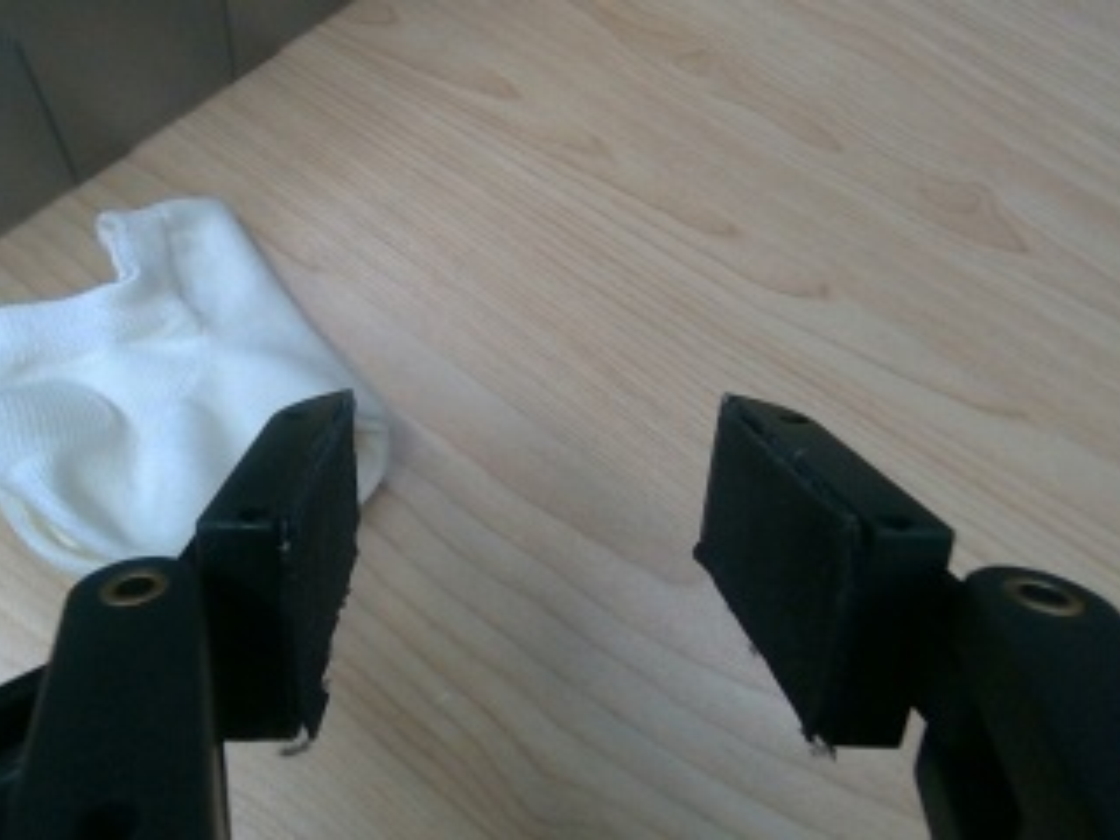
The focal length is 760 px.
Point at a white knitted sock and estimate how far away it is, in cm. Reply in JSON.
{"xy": [134, 376], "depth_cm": 16.7}
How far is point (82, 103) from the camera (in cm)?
19.8
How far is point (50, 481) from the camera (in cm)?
14.2
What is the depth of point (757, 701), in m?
0.18
